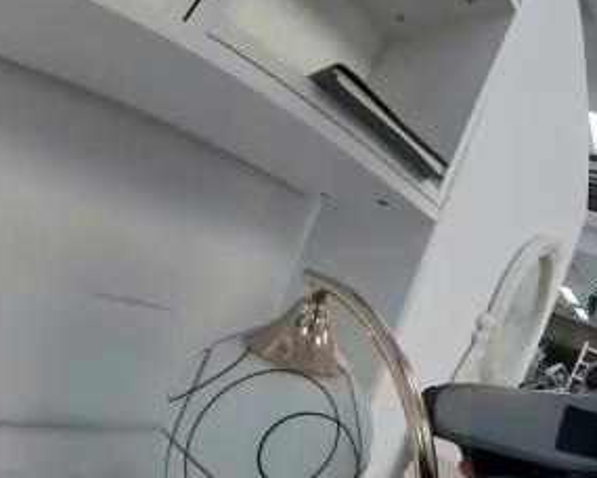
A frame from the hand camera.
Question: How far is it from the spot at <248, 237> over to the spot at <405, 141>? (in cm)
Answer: Best guess: 30.2 cm.

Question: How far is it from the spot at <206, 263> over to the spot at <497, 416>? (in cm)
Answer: Best guess: 44.5 cm.

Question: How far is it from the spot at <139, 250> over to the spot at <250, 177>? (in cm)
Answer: Best guess: 18.2 cm.

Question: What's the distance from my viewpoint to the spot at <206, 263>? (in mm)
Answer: The camera is 482 mm from the spot at <206, 263>.

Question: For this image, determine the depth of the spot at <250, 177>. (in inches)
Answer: 19.5 in from the camera.

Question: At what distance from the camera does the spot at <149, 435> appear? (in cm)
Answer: It's roughly 45.0 cm from the lens.

